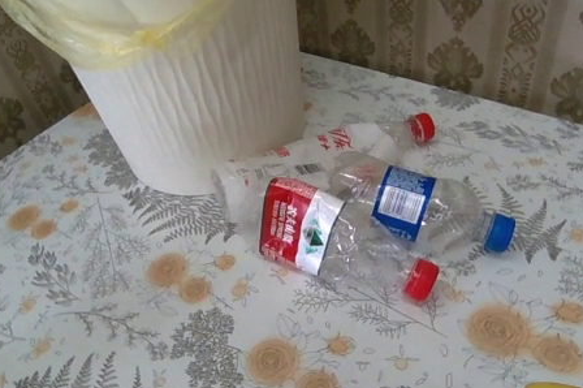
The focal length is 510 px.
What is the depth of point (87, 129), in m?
0.697
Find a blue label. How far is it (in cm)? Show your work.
Position in the image: (404, 195)
Edge pixels: (392, 232), (411, 172)
Apparent size = √((411 − 392)² + (232 − 172)²) = 63 px
Physical size ≈ 5.2 cm
Distance = focal length × physical size ÷ apparent size = 510 × 5.2 ÷ 63 = 42.1 cm
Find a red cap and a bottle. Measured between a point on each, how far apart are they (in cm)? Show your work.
Red cap: pixel (420, 283), depth ≈ 39.4 cm
Bottle: pixel (435, 212), depth ≈ 41.8 cm
Gap across the image ≈ 5.8 cm
Depth gap = 41.8 − 39.4 = 2.4 cm
Distance = √(gap across the image² + depth gap²) = √(5.8² + 2.4²) = 6.3 cm
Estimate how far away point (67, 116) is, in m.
0.735
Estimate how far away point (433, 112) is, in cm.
57.7
